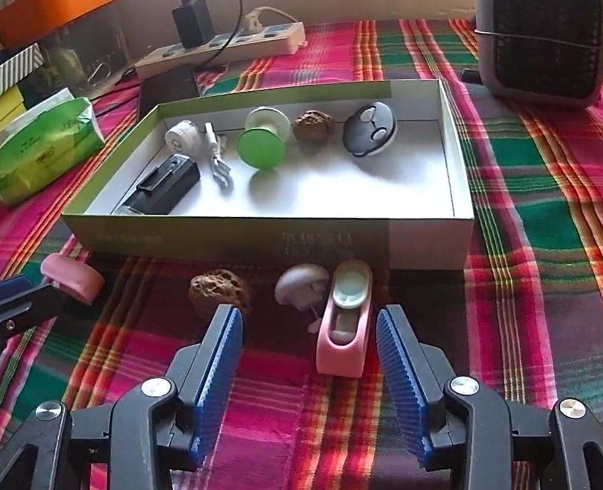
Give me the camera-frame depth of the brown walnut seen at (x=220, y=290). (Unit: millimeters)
160
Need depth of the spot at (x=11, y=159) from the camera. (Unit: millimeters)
301
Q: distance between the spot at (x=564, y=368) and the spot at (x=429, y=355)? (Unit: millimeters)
91
